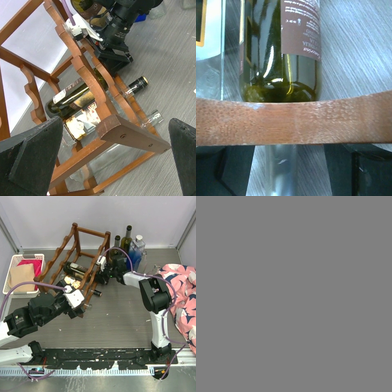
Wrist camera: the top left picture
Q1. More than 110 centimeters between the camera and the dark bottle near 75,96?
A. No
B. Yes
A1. A

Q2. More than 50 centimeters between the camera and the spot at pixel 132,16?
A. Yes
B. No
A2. B

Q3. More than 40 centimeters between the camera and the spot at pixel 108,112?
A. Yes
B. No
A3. B

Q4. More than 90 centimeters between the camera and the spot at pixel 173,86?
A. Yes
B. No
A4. B

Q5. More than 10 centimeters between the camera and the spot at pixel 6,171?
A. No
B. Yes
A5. A

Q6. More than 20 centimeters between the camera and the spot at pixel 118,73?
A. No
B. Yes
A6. B

